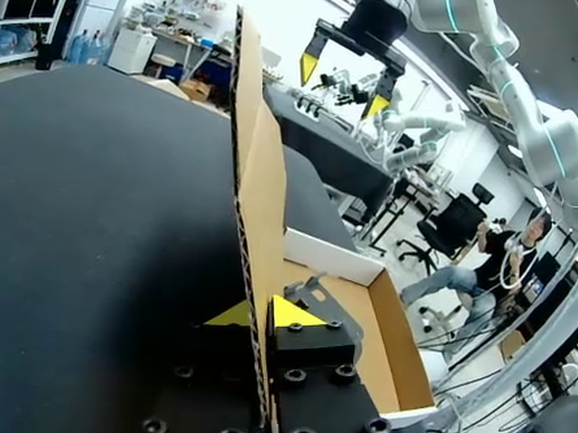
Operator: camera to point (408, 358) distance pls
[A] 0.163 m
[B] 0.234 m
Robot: B
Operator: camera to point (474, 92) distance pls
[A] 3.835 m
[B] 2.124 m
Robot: A
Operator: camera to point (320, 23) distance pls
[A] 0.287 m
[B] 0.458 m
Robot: A
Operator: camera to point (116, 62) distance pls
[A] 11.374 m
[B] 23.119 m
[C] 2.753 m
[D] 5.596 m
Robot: C
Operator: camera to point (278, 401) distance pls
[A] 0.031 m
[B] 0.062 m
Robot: B
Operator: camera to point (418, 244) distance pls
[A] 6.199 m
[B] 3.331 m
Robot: B
